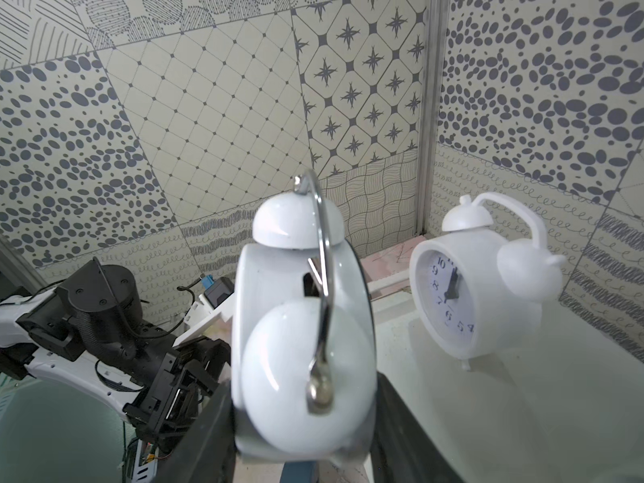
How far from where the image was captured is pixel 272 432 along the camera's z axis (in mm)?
70

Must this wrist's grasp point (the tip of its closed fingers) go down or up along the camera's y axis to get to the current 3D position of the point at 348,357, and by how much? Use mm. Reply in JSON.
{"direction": "up", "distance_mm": 19}

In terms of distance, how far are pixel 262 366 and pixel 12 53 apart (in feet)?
2.127

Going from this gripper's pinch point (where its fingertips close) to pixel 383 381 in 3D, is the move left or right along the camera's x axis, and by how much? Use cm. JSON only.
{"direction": "right", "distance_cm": 2.7}

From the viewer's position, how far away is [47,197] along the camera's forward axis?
492 millimetres

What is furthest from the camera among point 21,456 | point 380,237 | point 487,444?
point 380,237

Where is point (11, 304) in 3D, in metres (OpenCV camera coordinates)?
(-0.431, 0.082, 0.340)

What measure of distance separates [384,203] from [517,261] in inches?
26.20

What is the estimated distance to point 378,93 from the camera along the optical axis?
0.650 metres

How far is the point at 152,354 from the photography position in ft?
0.974

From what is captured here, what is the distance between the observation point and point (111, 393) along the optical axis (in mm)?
318

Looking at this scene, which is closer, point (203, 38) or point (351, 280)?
point (351, 280)

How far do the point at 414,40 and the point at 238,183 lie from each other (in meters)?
0.500

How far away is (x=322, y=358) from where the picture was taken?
2.84 inches

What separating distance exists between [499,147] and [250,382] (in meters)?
0.682

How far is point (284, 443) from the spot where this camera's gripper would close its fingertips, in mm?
26

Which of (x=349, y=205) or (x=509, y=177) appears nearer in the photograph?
(x=509, y=177)

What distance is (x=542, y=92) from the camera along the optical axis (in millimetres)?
489

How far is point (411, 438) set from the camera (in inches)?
2.75

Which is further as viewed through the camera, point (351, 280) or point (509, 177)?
point (509, 177)

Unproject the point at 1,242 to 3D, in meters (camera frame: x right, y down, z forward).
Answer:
(-0.645, 0.002, 0.487)

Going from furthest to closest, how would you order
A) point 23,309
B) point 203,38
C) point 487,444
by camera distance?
point 203,38
point 23,309
point 487,444

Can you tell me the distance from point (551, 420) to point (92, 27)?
0.712m

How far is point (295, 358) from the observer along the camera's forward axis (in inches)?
2.83

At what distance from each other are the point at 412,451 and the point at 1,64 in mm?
695

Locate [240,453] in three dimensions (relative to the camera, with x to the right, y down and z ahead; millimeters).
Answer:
(-25, 61, 83)

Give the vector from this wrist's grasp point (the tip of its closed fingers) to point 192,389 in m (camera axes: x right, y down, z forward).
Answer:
(-0.126, 0.092, 0.173)
